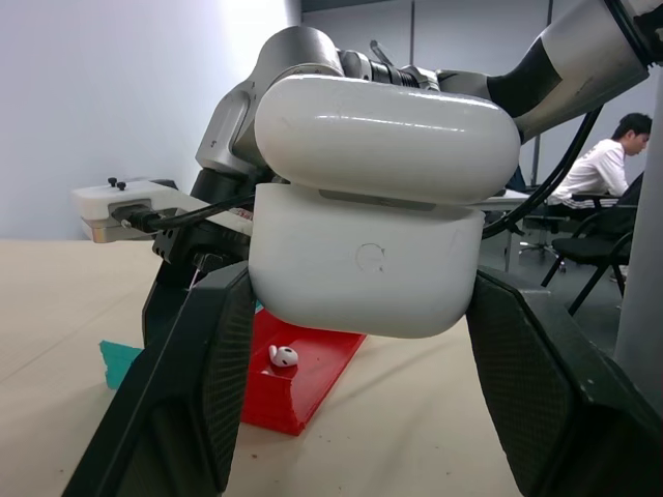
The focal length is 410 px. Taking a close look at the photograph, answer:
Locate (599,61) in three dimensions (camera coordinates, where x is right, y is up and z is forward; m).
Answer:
(0.178, 0.125, 0.264)

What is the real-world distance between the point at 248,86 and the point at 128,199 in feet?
0.349

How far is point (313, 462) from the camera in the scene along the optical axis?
22.7 centimetres

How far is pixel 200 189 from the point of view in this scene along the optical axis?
0.842 feet

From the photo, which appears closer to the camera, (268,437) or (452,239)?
(452,239)

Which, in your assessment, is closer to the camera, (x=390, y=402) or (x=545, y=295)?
(x=545, y=295)

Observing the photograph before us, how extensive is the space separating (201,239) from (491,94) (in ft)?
0.761

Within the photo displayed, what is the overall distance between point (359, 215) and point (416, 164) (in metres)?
0.016

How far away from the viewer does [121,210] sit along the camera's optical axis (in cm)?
20.8

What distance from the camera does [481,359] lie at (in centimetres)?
8.8

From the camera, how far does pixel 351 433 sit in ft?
0.825

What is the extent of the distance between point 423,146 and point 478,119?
1.2cm

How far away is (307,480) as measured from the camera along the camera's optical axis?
0.215 m

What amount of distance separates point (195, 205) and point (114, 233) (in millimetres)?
45

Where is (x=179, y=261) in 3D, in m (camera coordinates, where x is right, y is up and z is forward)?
(-0.090, -0.007, 0.243)

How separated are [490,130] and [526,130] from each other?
26.6 cm

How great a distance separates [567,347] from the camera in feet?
0.204

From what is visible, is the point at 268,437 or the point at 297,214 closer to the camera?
the point at 297,214

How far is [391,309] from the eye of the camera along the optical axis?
8.7 cm

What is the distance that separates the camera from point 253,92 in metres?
0.255

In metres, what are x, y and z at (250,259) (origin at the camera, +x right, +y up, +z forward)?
(-0.018, -0.002, 0.093)
